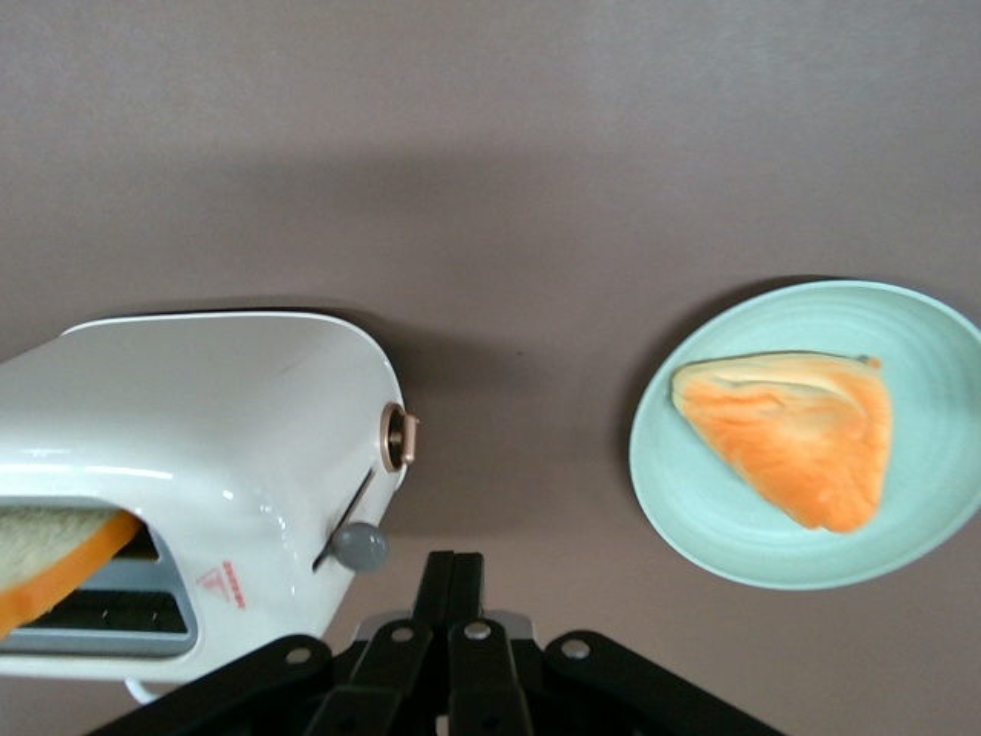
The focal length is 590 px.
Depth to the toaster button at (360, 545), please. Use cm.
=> Roughly 25.0 cm from the viewpoint.
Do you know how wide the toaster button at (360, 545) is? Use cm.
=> 2.4 cm wide.
